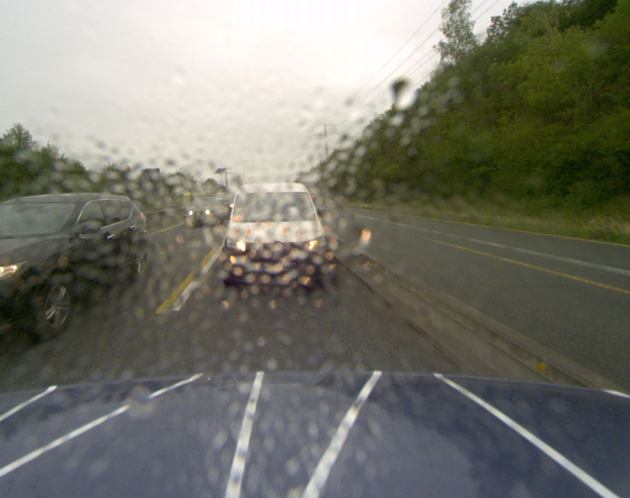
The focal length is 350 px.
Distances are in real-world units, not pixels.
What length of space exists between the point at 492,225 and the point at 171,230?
14494 mm

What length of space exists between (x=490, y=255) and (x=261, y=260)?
6.43 metres

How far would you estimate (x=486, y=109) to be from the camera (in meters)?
26.9

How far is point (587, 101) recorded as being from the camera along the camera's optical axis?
51.8ft

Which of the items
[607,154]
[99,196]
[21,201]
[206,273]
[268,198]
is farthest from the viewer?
[99,196]

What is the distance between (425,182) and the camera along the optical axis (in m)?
29.6

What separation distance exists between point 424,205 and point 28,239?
26036 millimetres

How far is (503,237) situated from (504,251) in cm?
308

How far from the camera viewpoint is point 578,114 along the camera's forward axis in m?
16.1

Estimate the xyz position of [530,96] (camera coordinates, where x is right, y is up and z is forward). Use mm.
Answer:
(11650, 8568, 20265)

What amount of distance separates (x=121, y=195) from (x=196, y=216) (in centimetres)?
6360

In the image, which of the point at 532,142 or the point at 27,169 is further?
the point at 27,169

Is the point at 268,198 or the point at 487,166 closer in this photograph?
the point at 268,198

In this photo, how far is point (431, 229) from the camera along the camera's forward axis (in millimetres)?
15067

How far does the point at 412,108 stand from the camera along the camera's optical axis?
4369 cm

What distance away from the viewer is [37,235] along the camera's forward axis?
4.94 meters

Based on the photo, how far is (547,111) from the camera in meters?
19.8

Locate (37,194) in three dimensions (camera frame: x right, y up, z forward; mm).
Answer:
(-38559, 7271, 42013)

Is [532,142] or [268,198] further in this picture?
[532,142]

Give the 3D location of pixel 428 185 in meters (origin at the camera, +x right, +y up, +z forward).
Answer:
(8.36, 4.99, 27.66)

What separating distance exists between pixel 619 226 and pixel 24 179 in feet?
187

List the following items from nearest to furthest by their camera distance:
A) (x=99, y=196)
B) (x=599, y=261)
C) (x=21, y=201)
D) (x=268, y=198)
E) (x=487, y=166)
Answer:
(x=268, y=198)
(x=599, y=261)
(x=487, y=166)
(x=21, y=201)
(x=99, y=196)

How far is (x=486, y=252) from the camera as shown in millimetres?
9821
